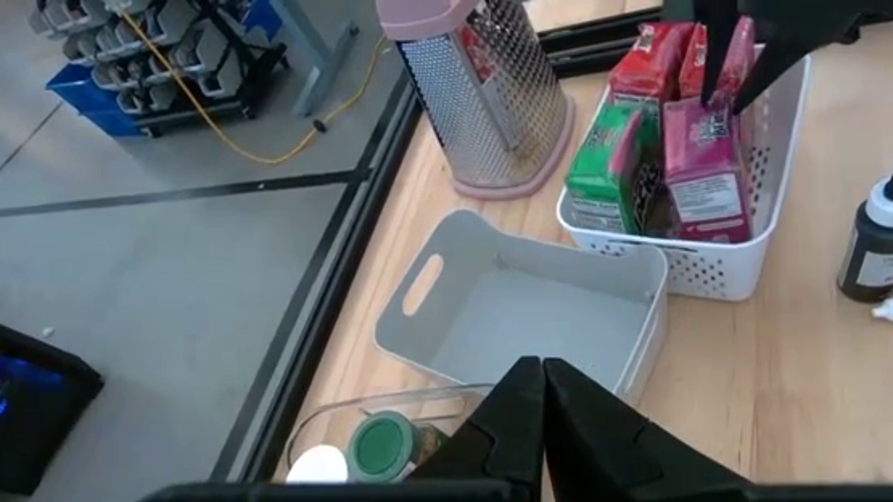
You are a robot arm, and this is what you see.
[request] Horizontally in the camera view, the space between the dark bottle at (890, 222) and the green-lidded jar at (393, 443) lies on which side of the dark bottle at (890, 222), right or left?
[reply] left
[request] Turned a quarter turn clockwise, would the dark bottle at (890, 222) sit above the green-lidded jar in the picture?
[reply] no
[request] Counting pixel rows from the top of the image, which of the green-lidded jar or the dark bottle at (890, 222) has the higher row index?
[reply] the green-lidded jar
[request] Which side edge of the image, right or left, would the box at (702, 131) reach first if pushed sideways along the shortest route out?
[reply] right
